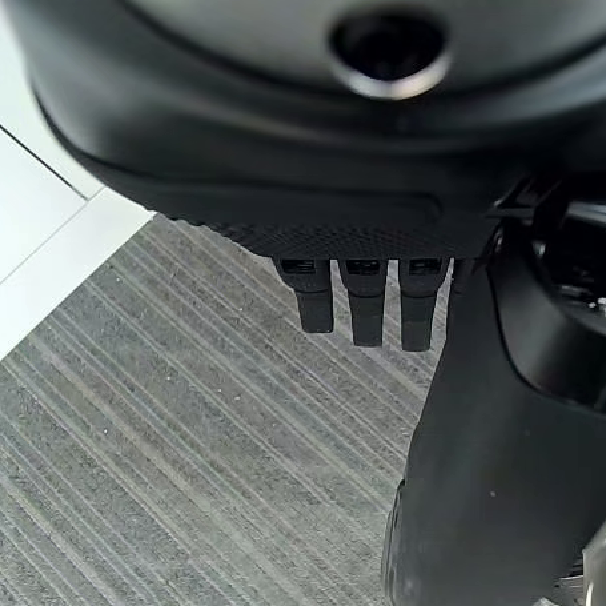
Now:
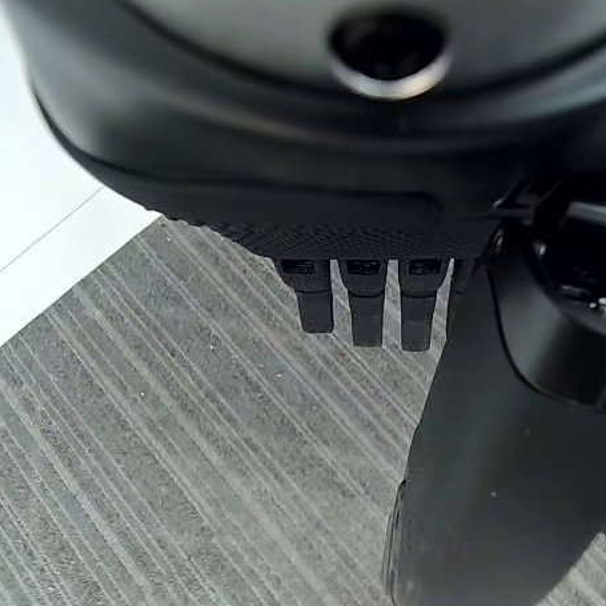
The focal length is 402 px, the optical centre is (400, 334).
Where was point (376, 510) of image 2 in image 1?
[341, 513]
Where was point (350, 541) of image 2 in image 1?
[320, 545]
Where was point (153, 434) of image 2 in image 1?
[120, 468]
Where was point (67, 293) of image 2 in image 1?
[22, 341]
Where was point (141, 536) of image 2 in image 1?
[119, 567]
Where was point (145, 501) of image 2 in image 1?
[118, 533]
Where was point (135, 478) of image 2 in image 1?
[106, 513]
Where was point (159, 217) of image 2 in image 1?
[106, 259]
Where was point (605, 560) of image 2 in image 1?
hidden
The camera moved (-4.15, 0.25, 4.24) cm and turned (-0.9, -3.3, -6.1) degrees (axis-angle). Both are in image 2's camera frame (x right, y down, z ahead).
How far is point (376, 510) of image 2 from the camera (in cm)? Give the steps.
In image 1: (341, 513)
Lens distortion: small
With the camera's turn undone = (341, 513) rotated by (0.9, 3.3, 6.1) degrees = (347, 498)
Disparity in x = 347 − 376 = -29 px
Pixels from centre = 347 − 400 = -53 px
Depth = (focal length × move right − pixels from centre × move ahead) / disparity = (402 × (-4.15) − (-53) × 4.24) / (-29) = (-1668.3 − (-224.72)) / (-29) = -1443.58 / (-29) = 49.8 cm
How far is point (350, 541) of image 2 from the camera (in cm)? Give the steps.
In image 1: (320, 545)
Lens distortion: small
With the camera's turn undone = (320, 545) rotated by (0.9, 3.3, 6.1) degrees = (323, 526)
Disparity in x = 323 − 350 = -27 px
Pixels from centre = 323 − 400 = -77 px
Depth = (focal length × move right − pixels from centre × move ahead) / disparity = (402 × (-4.15) − (-77) × 4.24) / (-27) = (-1668.3 − (-326.48)) / (-27) = -1341.82 / (-27) = 49.7 cm
